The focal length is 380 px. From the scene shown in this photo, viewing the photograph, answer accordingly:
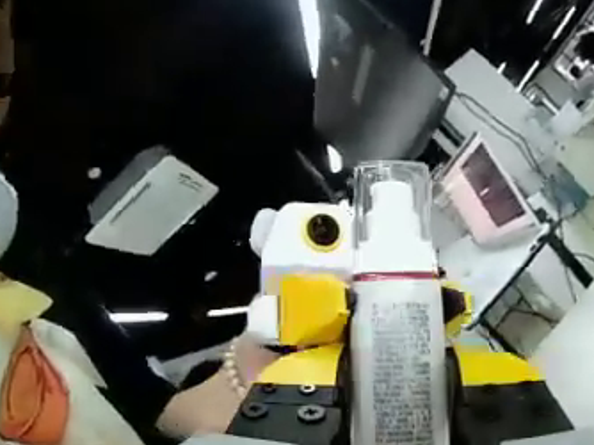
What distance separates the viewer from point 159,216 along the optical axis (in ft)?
10.004

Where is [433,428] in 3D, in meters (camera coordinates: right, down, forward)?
(0.034, 0.059, 0.090)

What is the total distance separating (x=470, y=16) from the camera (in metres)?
3.727

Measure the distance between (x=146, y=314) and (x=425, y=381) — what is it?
5.415 meters

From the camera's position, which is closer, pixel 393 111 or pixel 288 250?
pixel 288 250

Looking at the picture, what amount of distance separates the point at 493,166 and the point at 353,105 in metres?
0.372

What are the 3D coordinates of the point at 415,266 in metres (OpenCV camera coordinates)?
(0.034, 0.013, 0.106)

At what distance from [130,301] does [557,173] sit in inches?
211.27

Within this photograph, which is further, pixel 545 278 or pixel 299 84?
pixel 299 84

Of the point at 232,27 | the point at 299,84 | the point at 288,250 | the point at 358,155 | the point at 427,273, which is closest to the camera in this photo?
the point at 427,273

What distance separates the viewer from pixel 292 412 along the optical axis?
0.264 feet

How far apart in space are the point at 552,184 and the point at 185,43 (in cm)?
375.3

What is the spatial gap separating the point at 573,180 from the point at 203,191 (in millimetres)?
3625

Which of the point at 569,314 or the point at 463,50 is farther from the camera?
the point at 463,50

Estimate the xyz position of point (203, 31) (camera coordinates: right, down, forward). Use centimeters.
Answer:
(-67.2, -118.9, 217.4)

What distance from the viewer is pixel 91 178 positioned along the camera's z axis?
2.632m

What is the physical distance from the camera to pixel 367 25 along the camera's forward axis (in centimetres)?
62.6

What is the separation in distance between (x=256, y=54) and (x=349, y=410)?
2.825m

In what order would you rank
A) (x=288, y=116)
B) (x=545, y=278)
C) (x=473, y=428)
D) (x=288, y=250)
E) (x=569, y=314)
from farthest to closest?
(x=288, y=116) → (x=545, y=278) → (x=569, y=314) → (x=288, y=250) → (x=473, y=428)

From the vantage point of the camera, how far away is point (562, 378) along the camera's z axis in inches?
15.47

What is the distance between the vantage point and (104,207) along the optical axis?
2.659 meters

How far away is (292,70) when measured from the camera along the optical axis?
295.7 centimetres

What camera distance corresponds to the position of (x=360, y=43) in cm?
68.5
